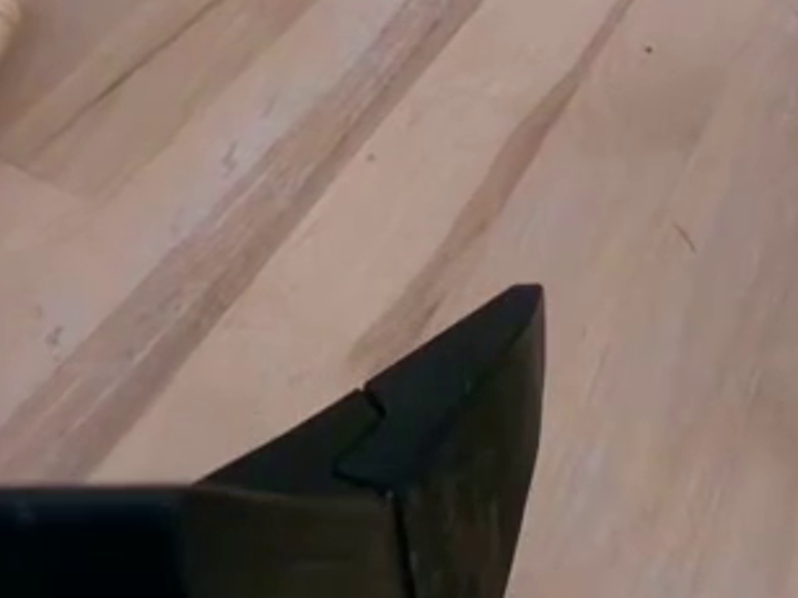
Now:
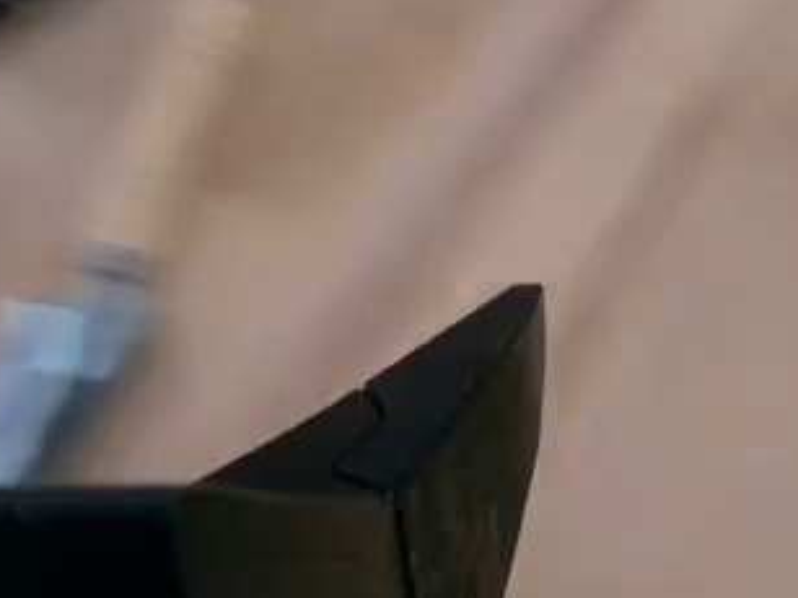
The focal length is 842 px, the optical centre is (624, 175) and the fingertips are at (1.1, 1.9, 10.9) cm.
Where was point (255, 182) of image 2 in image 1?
[44, 154]
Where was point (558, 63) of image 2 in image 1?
[403, 45]
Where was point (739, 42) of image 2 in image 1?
[589, 40]
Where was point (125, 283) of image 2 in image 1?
out of view
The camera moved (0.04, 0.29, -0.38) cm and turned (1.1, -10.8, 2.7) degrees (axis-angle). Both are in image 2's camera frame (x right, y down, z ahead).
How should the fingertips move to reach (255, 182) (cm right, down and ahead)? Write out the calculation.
Same point in image 1: (44, 154)
Lens distortion: small, but the point shifts too little to triangulate reliably
Estimated depth ≈ 26.1 cm
Right of the camera = (x − centre x) × depth ÷ focal length = (255 − 624) × 26.1 ÷ 842 = -11.4 cm
Down from the camera = (y − centre y) × depth ÷ focal length = (182 − 175) × 26.1 ÷ 842 = 0.2 cm
From the fingertips = (right, down, depth) − fingertips = (-11.4, 0.2, 26.1) − (1.1, 1.9, 10.9) = (-12.5, -1.7, 15.2) cm
Between the fingers? no
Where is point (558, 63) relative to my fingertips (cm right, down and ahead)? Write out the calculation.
Same point in image 1: (403, 45)
Lens distortion: small
Corrected for the turn = (403, 45) rotated by (-1.1, 10.8, -2.7) degrees = (562, 72)
Parallax in y = 72 − 63 = 9 px, too small to triangulate
Estimated depth ≈ 30.0 cm
Right of the camera = (x − centre x) × depth ÷ focal length = (558 − 624) × 30.0 ÷ 842 = -2.4 cm
Down from the camera = (y − centre y) × depth ÷ focal length = (63 − 175) × 30.0 ÷ 842 = -4.0 cm
From the fingertips = (right, down, depth) − fingertips = (-2.4, -4.0, 30.0) − (1.1, 1.9, 10.9) = (-3.5, -5.9, 19.1) cm
Between the fingers? no
